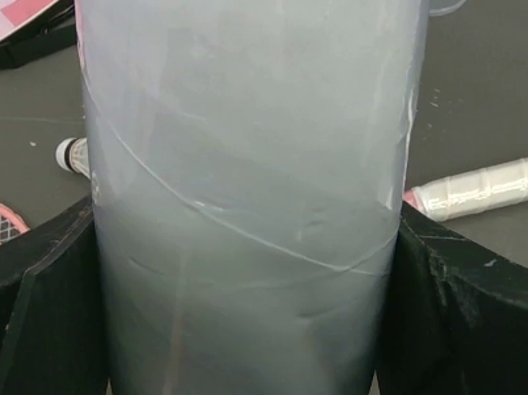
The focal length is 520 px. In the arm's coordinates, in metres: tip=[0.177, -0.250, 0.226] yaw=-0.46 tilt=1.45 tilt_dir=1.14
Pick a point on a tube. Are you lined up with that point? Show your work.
Tube: pixel (246, 71)
Where the gripper would land, going straight down: (242, 190)
Gap right in the image ~ 0.018 m
Gap up in the image ~ -0.020 m (measured in the arm's xy plane; from this camera angle, the point appears above the landing spot)
Image right, in the arm's axes = (cos(yaw), sin(yaw)) = (cos(-0.46), sin(-0.46)) = (0.896, -0.444)
Image up, in the arm's axes = (-sin(yaw), cos(yaw)) = (0.444, 0.896)
Move = gap right * image right + gap up * image up = 0.018 * (0.896, -0.444) + (-0.020) * (0.444, 0.896) = (0.007, -0.026) m
Target = tip + move = (0.177, -0.250) + (0.007, -0.026) = (0.184, -0.276) m
Distance to move = sqrt(0.007**2 + (-0.026)**2) = 0.027 m
Lined up (within 0.02 m)? 0.027 >= 0.02, so no
